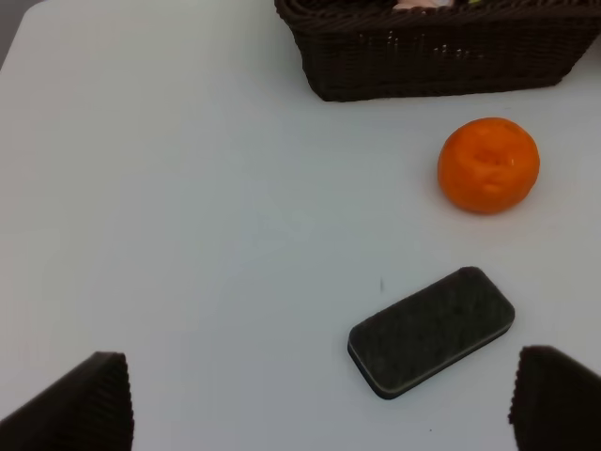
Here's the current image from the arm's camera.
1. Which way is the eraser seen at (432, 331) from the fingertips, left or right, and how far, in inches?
right by 3.2
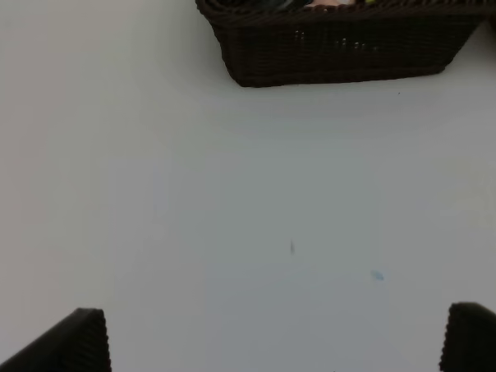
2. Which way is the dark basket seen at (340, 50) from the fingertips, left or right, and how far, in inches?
right by 2.9
